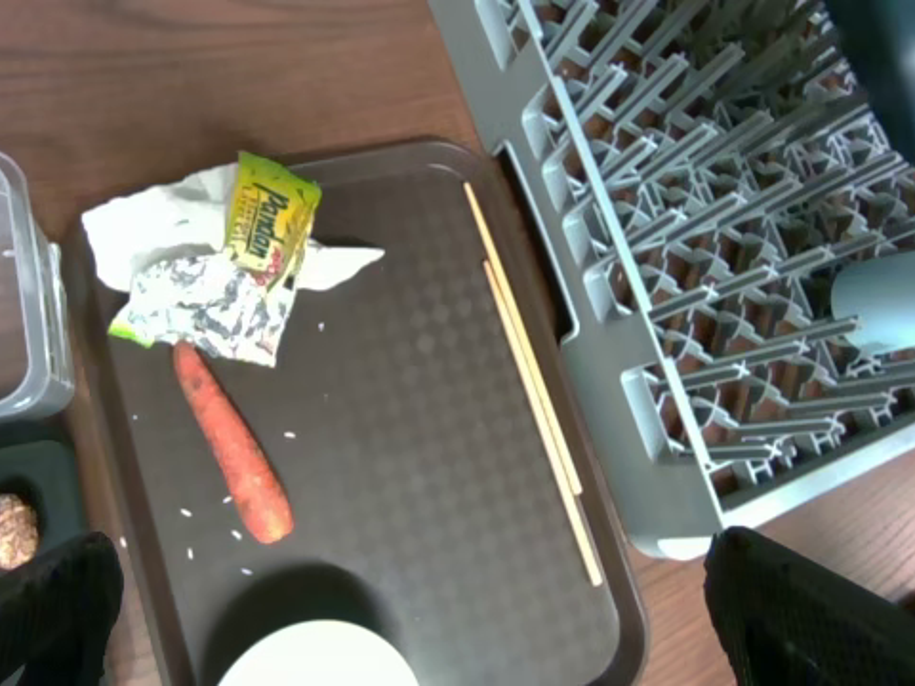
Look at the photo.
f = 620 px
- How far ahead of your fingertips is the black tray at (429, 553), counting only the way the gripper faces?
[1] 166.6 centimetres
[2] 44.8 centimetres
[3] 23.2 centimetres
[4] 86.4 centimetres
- 3
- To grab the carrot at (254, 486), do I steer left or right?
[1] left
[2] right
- 1
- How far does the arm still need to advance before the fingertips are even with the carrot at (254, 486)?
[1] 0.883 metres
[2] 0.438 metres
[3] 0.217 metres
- 3
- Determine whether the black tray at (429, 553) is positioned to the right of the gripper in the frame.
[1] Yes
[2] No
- 1
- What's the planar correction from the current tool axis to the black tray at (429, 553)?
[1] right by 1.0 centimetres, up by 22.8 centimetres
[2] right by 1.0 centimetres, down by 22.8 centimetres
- 2
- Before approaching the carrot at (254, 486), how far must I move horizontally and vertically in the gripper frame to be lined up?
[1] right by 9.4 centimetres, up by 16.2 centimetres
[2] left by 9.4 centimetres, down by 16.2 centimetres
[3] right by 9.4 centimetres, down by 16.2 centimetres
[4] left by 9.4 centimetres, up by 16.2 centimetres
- 2
